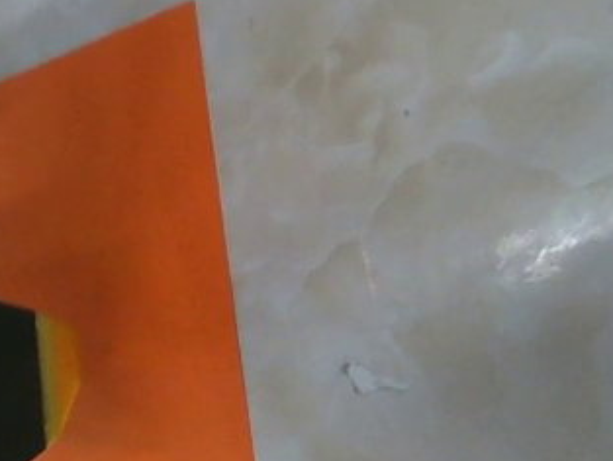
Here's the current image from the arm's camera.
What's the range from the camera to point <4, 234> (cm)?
26.8
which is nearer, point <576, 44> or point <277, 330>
point <576, 44>
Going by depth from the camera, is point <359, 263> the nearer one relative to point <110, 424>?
Yes
